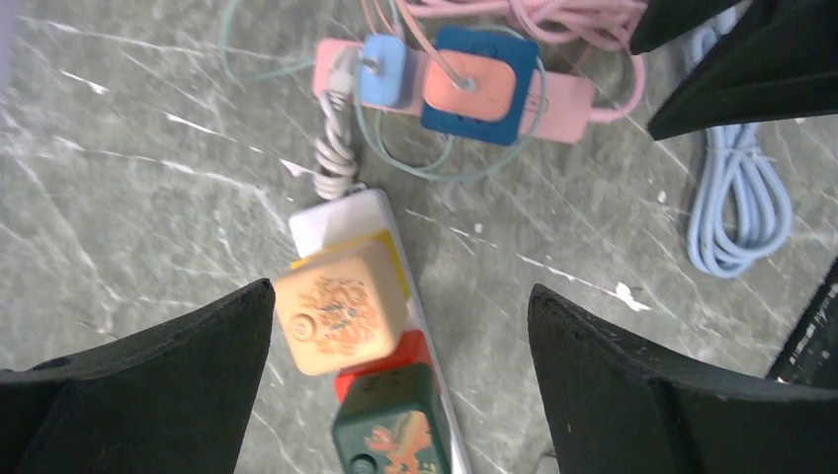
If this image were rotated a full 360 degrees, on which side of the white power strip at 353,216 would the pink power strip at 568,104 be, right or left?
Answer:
right
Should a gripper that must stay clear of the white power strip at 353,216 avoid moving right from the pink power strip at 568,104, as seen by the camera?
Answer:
no
